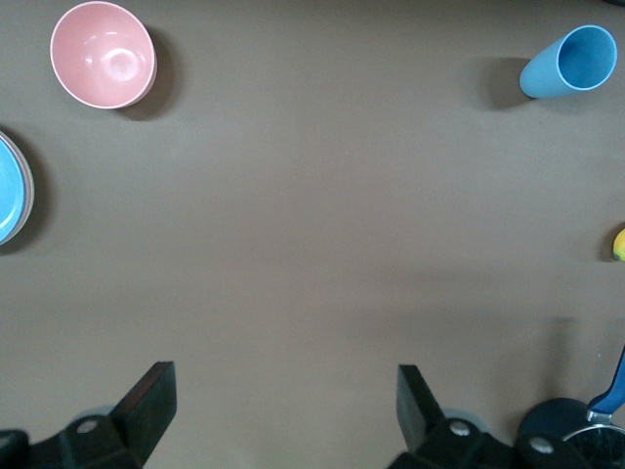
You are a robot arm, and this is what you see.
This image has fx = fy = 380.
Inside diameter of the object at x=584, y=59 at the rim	0.072 m
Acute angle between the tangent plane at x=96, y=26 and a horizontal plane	45°
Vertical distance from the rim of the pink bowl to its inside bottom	0.042 m
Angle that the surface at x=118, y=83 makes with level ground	10°
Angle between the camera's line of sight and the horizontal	81°
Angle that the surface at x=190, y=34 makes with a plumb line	90°
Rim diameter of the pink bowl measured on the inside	0.127 m
